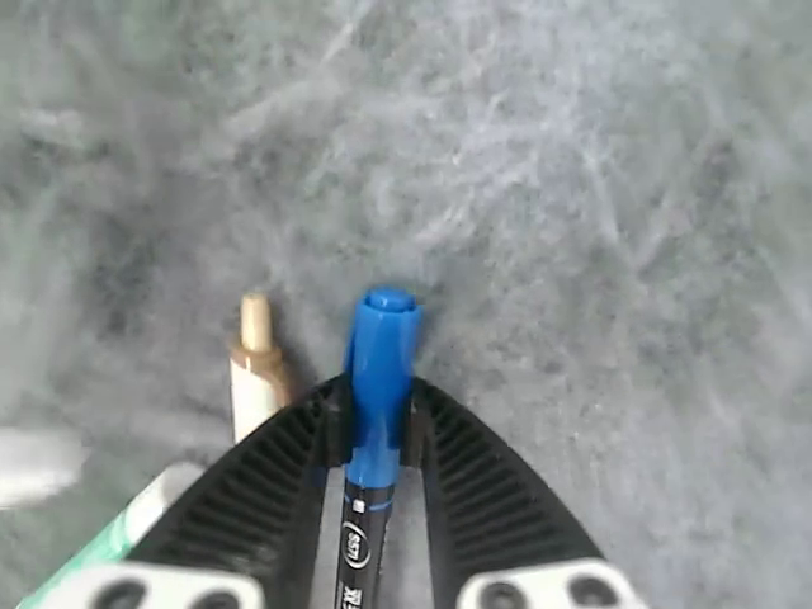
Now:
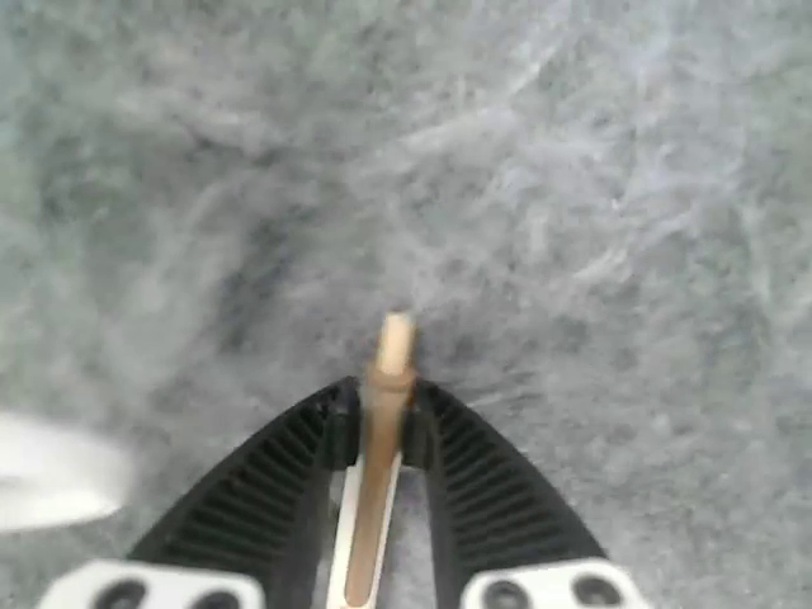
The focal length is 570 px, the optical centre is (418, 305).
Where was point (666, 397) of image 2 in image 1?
[528, 340]
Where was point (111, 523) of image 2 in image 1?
[45, 496]
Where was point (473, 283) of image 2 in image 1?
[324, 253]
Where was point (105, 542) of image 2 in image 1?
[45, 512]
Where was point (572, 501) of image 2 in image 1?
hidden
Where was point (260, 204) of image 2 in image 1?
[103, 197]
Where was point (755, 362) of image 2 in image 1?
[610, 298]
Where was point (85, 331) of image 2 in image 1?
out of view
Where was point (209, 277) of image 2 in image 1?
[73, 273]
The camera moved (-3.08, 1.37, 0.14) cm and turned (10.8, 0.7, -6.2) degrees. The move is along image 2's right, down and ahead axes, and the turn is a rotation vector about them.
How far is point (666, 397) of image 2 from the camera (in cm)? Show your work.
Match in image 1: (528, 340)
Lens distortion: small
Corrected for the turn = (528, 340) rotated by (-10.8, -0.7, 6.2) degrees = (514, 462)
Parallax in x = 514 - 666 = -152 px
Pixels from centre = 514 - 418 = 96 px
Depth = (focal length * move right - pixels from centre * move ahead) / parallax = (570 * (-3.08) - 96 * 0.14) / (-152) = (-1755.6 - 13.44) / (-152) = -1769.04 / (-152) = 11.6 cm
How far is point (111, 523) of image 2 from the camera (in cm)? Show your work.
Match in image 1: (45, 496)
Lens distortion: small
Corrected for the turn = (45, 496) rotated by (-10.8, -0.7, 6.2) degrees = (-22, 580)
Parallax in x = -22 - 111 = -133 px
Pixels from centre = -22 - 418 = -440 px
Depth = (focal length * move right - pixels from centre * move ahead) / parallax = (570 * (-3.08) - (-440) * 0.14) / (-133) = (-1755.6 - (-61.6)) / (-133) = -1694 / (-133) = 12.7 cm
